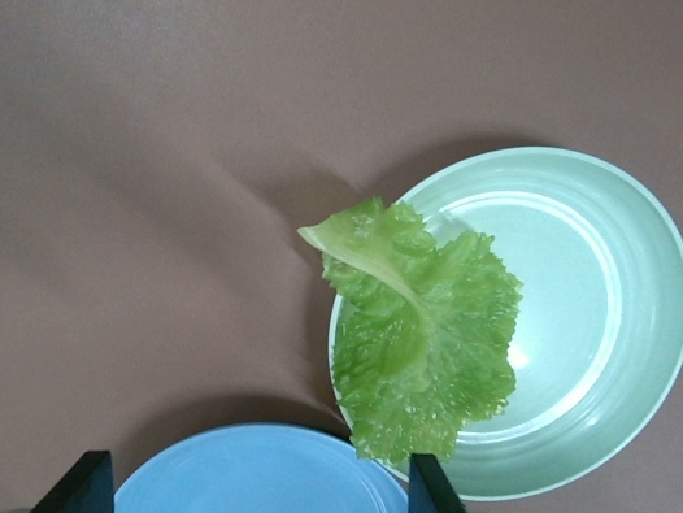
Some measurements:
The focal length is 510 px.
Which way, right or left, should a helper shove the lettuce, as seen by the camera, so the gap between it and the gripper grows?
=> right
If this photo were flipped left to right, which half would the mint green plate @ 595,250 appear in, left or right?
=> left
